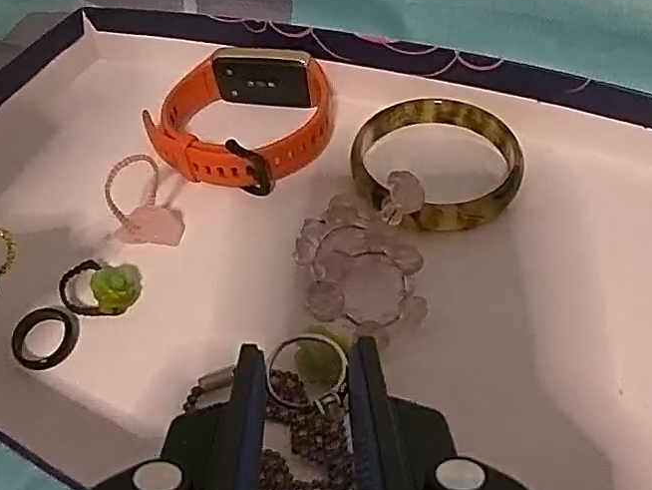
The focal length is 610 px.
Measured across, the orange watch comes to 7 cm.
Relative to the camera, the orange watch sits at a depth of 24 cm.
